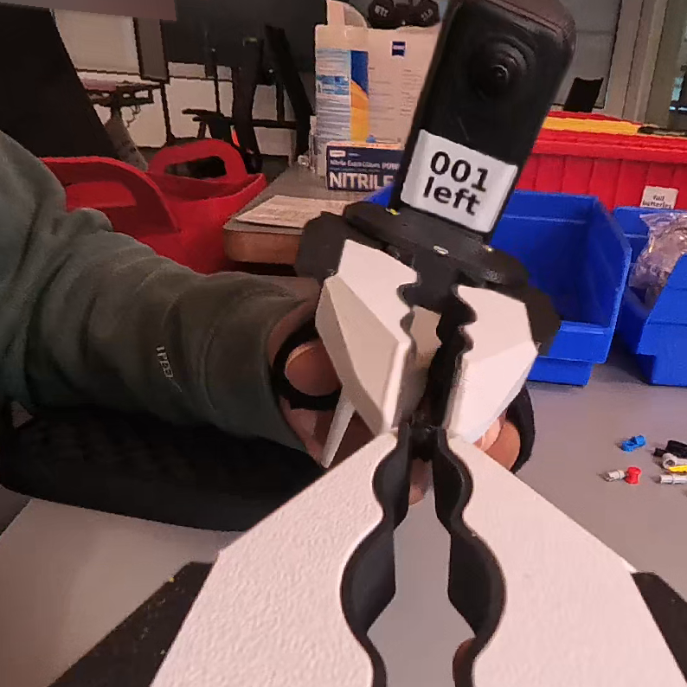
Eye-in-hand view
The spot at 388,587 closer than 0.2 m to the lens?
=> yes
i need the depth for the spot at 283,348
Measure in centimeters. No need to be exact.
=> 32 cm
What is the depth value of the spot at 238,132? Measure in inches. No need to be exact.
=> 177 in
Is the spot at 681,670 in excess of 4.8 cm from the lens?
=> yes
